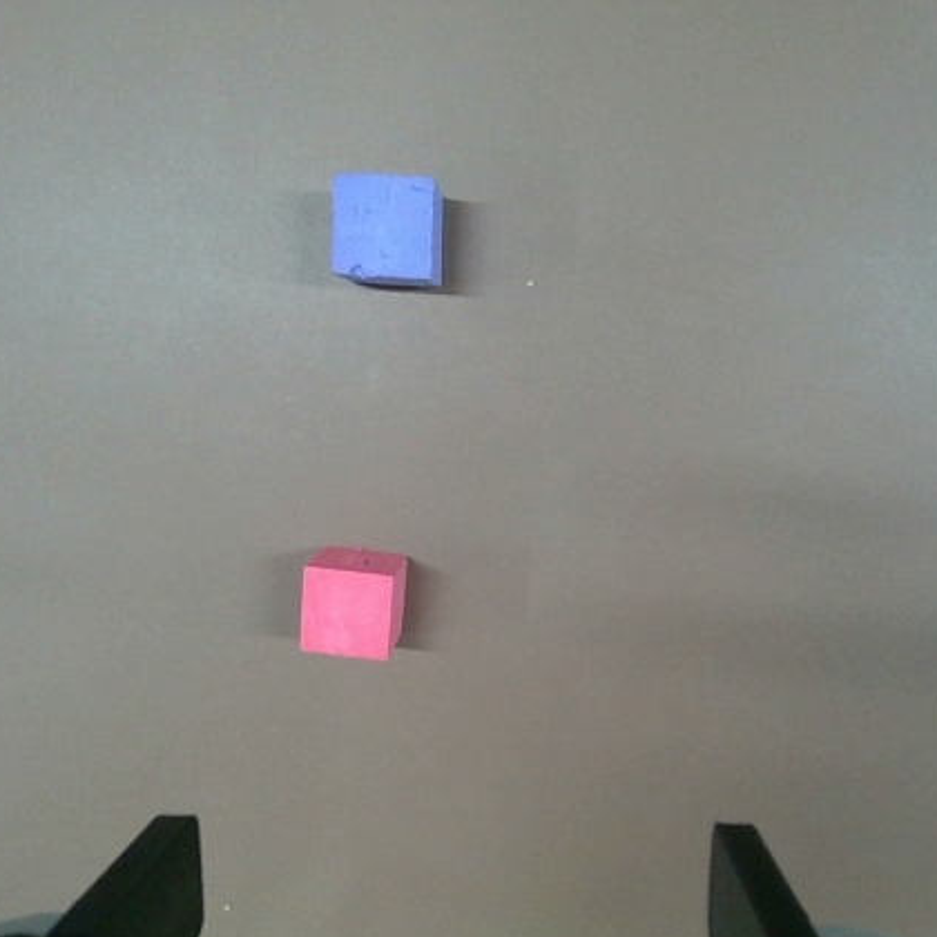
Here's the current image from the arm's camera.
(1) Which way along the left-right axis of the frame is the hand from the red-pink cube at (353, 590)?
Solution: right
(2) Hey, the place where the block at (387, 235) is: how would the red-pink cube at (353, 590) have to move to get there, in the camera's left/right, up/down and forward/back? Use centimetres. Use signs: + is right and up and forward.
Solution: [+2.9, +21.7, -4.8]
